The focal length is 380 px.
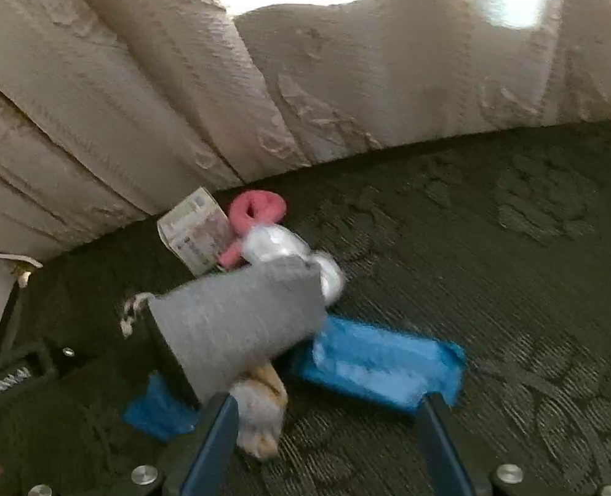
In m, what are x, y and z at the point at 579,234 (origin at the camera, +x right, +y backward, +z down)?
(0.186, -0.209, -0.016)

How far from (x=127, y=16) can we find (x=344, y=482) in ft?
1.055

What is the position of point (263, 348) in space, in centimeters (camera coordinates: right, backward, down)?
(-2.1, -18.1, 4.9)

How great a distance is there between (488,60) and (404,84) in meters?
0.069

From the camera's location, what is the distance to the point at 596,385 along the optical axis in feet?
0.505

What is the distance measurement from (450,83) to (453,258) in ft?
0.457

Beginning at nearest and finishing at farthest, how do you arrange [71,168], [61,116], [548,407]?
[548,407], [61,116], [71,168]

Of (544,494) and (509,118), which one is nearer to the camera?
(544,494)

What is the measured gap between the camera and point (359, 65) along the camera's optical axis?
0.260m

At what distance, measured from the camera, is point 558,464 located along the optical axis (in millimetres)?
139

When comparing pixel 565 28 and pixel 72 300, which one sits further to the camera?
pixel 72 300

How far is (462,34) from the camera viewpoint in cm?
21.6

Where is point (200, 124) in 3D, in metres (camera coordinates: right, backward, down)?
(-0.087, -0.296, -0.105)

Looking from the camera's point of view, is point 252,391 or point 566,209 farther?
point 566,209

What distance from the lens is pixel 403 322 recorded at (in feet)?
0.728

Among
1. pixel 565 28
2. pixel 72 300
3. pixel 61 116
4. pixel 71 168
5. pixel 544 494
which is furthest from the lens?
pixel 72 300

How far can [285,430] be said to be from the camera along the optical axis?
207 millimetres

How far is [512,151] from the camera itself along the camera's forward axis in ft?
0.889

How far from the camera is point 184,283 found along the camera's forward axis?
0.310m

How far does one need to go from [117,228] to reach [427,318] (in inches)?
14.00

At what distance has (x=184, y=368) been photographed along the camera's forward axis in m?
0.161

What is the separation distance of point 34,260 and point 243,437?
0.418 metres

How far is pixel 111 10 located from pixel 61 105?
9.8cm
